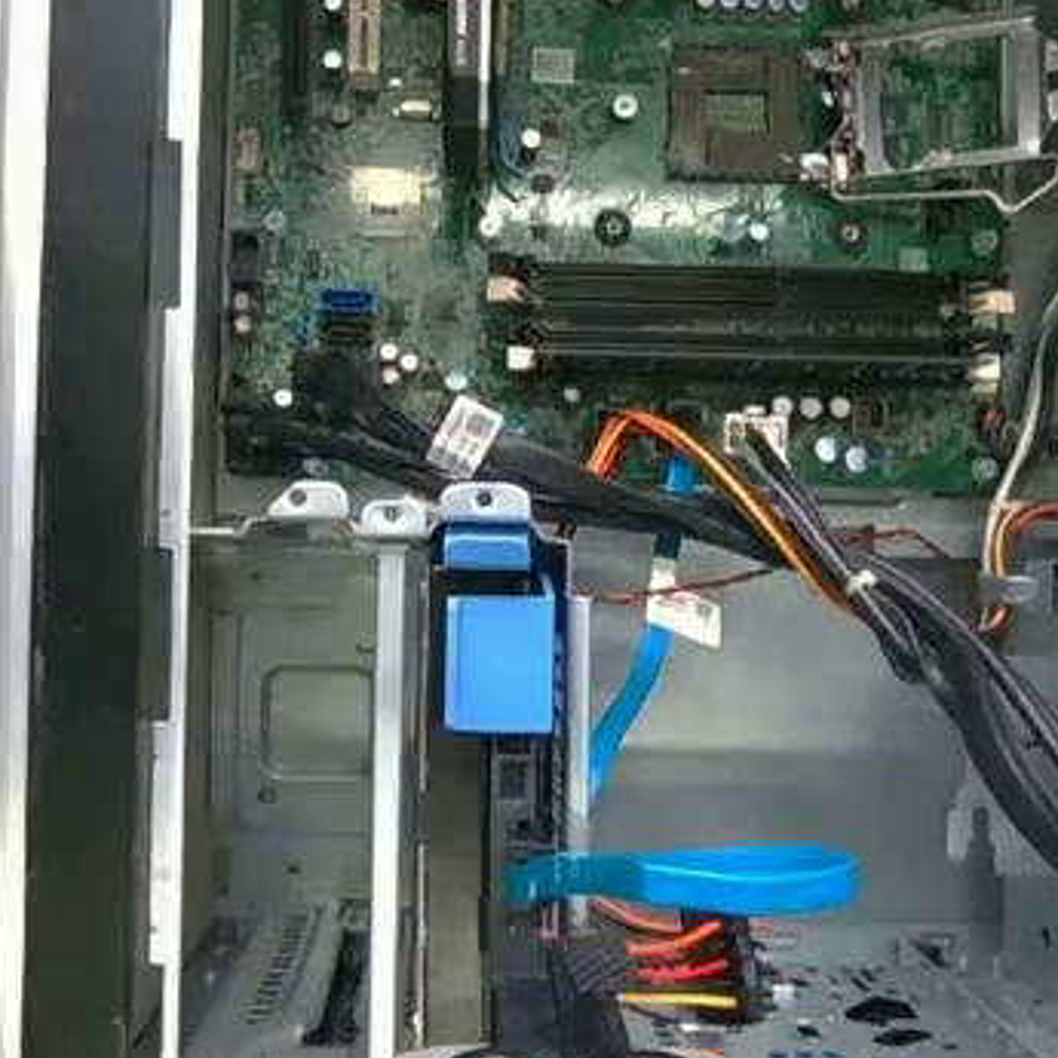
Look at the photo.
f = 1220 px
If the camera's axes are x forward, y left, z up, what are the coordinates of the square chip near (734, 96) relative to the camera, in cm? (38.3, -8.2, 13.6)
